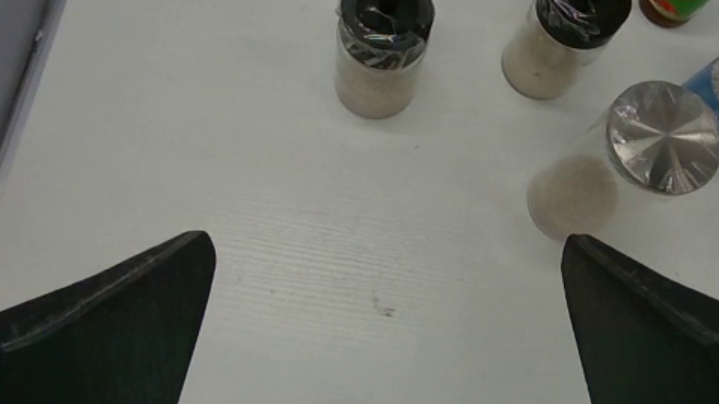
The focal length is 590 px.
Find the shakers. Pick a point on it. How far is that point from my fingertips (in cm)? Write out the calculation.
Where the fingertips would meet: pixel (387, 244), depth ~ 14.9 cm
Shakers: pixel (383, 39), depth ~ 36.4 cm
Ahead = object depth - fingertip depth = 36.4 - 14.9 = 21.5 cm
Right of the fingertips ~ -1.1 cm
Down from the fingertips ~ -10.1 cm
Distance = sqrt(ahead**2 + right**2 + down**2) = sqrt(21.5**2 + (-1.1)**2 + (-10.1)**2) = 23.8 cm
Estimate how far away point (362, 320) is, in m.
0.420
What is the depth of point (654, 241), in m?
0.467
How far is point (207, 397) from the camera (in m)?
0.392
